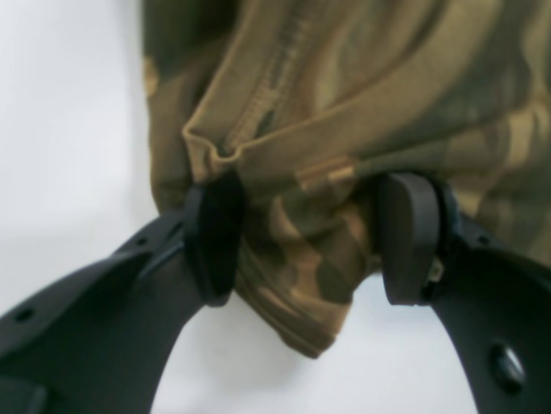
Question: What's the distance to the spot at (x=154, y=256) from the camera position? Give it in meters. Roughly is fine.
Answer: 0.07

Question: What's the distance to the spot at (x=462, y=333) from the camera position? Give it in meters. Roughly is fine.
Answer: 0.07

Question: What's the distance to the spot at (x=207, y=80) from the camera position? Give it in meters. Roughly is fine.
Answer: 0.10

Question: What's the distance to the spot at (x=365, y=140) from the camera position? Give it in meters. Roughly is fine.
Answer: 0.10

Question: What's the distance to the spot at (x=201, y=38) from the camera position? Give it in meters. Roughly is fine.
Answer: 0.10

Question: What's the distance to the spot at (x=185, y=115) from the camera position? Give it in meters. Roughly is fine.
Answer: 0.10

